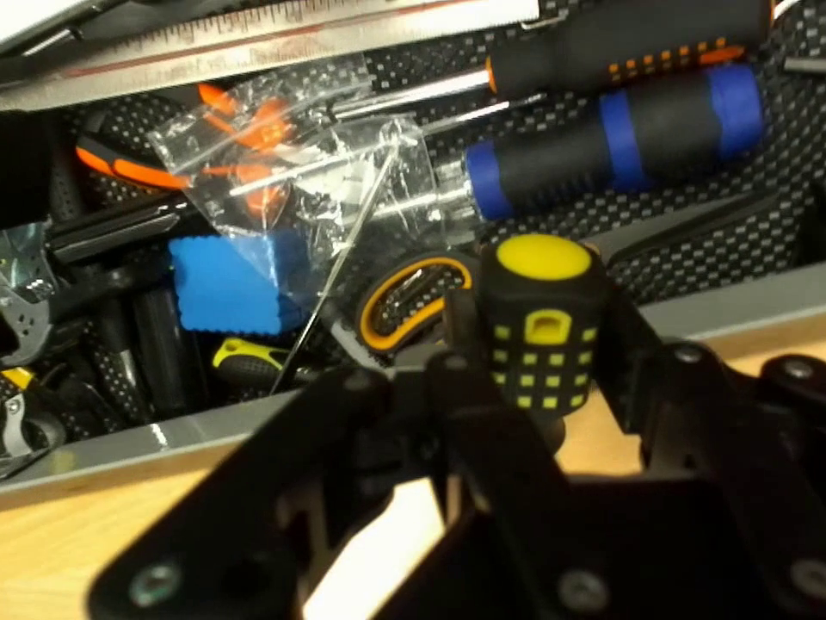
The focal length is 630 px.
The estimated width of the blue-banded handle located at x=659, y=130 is 3.9 cm.
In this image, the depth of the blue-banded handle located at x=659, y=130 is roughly 24.3 cm.
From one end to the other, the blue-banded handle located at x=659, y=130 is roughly 11.4 cm.
